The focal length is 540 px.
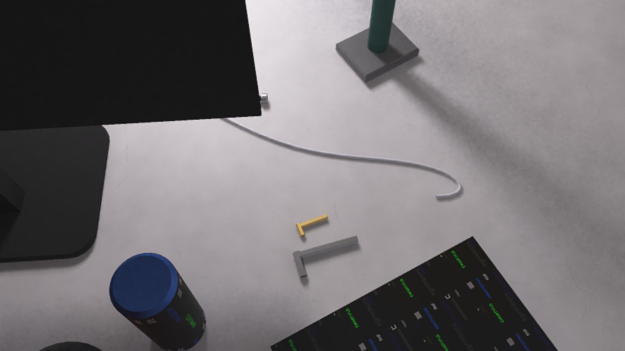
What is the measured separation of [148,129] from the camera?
652mm

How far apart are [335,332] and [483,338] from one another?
0.453 ft

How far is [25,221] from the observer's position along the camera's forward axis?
58.3cm

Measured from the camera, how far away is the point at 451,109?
2.179 ft

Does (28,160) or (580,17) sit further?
(580,17)

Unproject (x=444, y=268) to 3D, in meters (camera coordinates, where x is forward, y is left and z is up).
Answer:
(0.539, -0.131, -0.092)

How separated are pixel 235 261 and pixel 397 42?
0.348 metres

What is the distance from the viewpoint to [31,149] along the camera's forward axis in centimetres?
62.7

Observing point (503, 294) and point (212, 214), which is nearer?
point (503, 294)

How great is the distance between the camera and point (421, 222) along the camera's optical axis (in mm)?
591

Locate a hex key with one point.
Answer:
(319,250)

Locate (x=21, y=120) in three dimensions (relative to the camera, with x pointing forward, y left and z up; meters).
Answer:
(0.491, 0.263, 0.049)

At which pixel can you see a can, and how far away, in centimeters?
(157, 301), 41.3 centimeters

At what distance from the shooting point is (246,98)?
19.09 inches

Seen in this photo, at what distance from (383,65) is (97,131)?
0.355 meters

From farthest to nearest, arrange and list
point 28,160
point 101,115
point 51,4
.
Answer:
point 28,160, point 101,115, point 51,4

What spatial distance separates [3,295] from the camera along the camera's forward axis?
21.78 inches

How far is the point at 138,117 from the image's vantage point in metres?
0.498

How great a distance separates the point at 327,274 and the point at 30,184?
0.345 m
